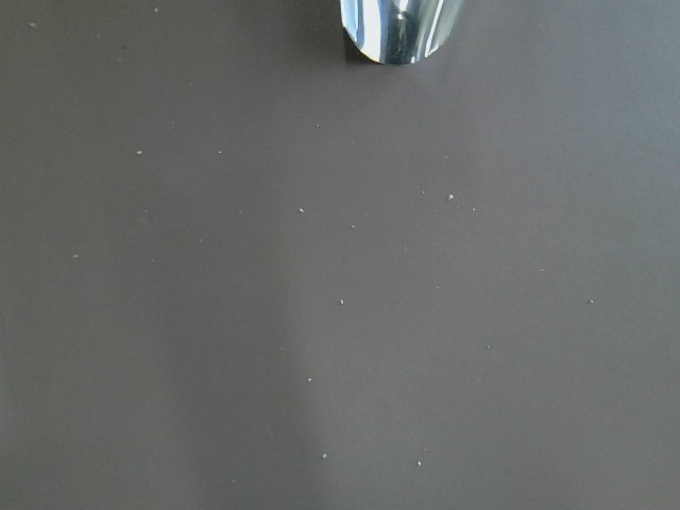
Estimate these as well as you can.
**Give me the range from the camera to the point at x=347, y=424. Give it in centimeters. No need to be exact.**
approximately 36 centimeters

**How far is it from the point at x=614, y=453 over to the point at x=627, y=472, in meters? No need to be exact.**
approximately 0.02 meters

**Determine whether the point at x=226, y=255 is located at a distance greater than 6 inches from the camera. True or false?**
true

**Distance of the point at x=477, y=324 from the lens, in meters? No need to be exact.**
approximately 0.35 meters

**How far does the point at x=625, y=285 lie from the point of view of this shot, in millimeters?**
approximately 349 millimeters

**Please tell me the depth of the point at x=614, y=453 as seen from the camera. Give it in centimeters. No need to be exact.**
approximately 36 centimeters

